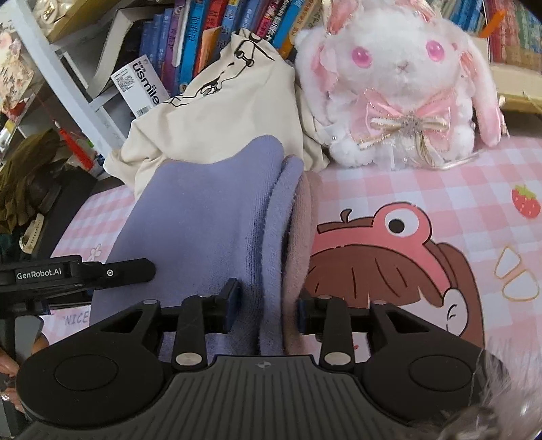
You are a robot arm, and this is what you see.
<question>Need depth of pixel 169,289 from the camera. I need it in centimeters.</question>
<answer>Approximately 15.9 cm.</answer>
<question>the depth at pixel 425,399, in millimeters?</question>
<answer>Approximately 36 mm.</answer>
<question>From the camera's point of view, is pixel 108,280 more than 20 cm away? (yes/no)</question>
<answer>No.</answer>
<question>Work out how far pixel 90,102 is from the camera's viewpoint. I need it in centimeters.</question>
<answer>Approximately 31.7 cm.</answer>
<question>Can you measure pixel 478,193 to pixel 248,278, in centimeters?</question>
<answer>Approximately 21.2 cm.</answer>
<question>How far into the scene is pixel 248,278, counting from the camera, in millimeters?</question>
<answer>Approximately 131 mm.</answer>
